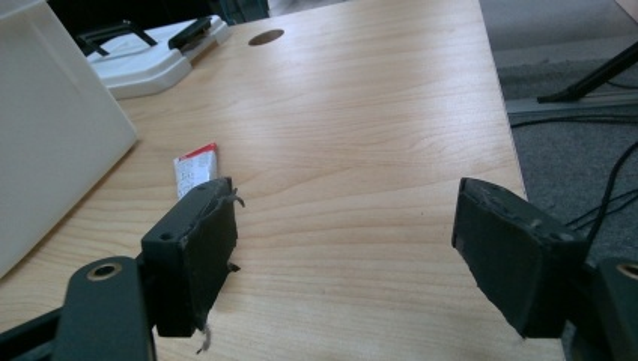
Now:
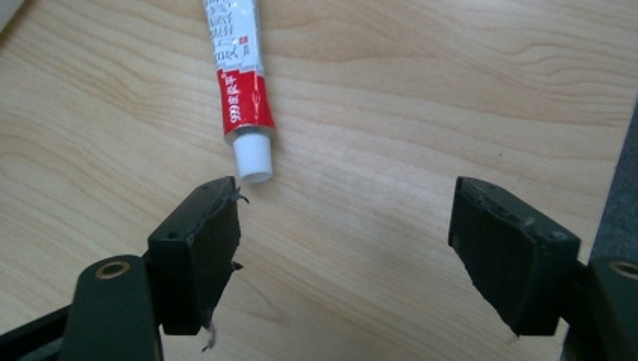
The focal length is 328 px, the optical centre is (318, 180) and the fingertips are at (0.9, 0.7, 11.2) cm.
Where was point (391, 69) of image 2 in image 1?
[318, 185]
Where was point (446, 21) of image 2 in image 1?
[352, 147]
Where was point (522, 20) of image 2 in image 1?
[407, 129]
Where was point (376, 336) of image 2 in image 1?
out of view
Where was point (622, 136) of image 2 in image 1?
[517, 170]
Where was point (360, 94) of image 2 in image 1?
[296, 207]
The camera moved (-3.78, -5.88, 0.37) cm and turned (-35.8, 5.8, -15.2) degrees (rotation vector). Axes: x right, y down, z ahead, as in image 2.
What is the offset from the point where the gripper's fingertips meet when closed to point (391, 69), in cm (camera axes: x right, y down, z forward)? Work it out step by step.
Same point in image 1: (318, 185)
Lens distortion: small
With the camera's turn undone = (318, 185) rotated by (35.8, -5.8, 15.2) degrees = (311, -52)
Parallax in y = -52 − 69 = -121 px
Pixels from centre = -52 − 180 = -232 px
Depth = (focal length × move down − pixels from centre × move ahead) ÷ parallax = (328 × (-5.88) − (-232) × 0.37) ÷ (-121) = (-1928.64 − (-85.84)) ÷ (-121) = -1842.8 ÷ (-121) = 15.2 cm
Right of the camera = (x − centre x) × depth ÷ focal length = (391 − 318) × 15.2 ÷ 328 = 3.4 cm
Down from the camera = (y − centre y) × depth ÷ focal length = (69 − 180) × 15.2 ÷ 328 = -5.1 cm
From the fingertips = (right, down, depth) − fingertips = (3.4, -5.1, 15.2) − (0.9, 0.7, 11.2) = (2.5, -5.8, 4.0) cm
Is that point where the fingertips would close? no
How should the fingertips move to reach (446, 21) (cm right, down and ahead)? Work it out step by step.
Same point in image 1: (352, 147)
Lens distortion: small
With the camera's turn undone = (352, 147) rotated by (35.8, -5.8, 15.2) degrees = (366, -96)
Parallax in y = -96 − 21 = -117 px
Pixels from centre = -96 − 180 = -276 px
Depth = (focal length × move down − pixels from centre × move ahead) ÷ parallax = (328 × (-5.88) − (-276) × 0.37) ÷ (-117) = (-1928.64 − (-102.12)) ÷ (-117) = -1826.52 ÷ (-117) = 15.6 cm
Right of the camera = (x − centre x) × depth ÷ focal length = (446 − 318) × 15.6 ÷ 328 = 6.1 cm
Down from the camera = (y − centre y) × depth ÷ focal length = (21 − 180) × 15.6 ÷ 328 = -7.6 cm
From the fingertips = (right, down, depth) − fingertips = (6.1, -7.6, 15.6) − (0.9, 0.7, 11.2) = (5.2, -8.3, 4.4) cm
Is that point where the fingertips would close? no
